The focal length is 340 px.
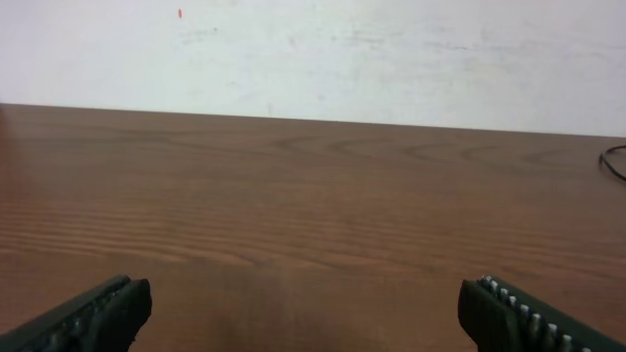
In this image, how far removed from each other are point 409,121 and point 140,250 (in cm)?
48.0

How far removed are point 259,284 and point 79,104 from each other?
1.746ft

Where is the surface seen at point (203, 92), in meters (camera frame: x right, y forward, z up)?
(-0.192, 0.592, 0.145)

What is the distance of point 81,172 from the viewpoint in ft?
1.418

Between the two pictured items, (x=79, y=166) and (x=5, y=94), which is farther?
(x=5, y=94)

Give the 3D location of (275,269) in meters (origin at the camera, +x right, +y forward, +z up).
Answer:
(-0.035, 0.318, -0.087)

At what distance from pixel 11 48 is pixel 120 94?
0.593 feet

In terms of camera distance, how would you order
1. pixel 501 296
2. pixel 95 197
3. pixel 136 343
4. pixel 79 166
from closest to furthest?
pixel 501 296
pixel 136 343
pixel 95 197
pixel 79 166

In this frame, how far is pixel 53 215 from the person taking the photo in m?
0.361

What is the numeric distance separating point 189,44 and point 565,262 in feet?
1.917

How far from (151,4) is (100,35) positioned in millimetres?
106

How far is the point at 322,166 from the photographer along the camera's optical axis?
1.574 feet

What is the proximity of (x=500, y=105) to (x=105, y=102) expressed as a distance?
2.305 feet

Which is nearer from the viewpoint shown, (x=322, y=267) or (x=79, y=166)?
(x=322, y=267)

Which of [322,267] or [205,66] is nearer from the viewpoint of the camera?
[322,267]

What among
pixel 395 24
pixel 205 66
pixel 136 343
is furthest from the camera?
pixel 205 66

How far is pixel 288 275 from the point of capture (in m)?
0.313

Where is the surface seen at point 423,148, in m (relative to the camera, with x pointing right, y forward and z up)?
(0.176, 0.546, 0.044)

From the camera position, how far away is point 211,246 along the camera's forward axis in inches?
13.30

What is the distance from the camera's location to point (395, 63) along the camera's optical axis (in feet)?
1.851

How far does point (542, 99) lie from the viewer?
1.956ft

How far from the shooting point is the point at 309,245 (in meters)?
0.348

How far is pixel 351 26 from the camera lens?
0.534 metres
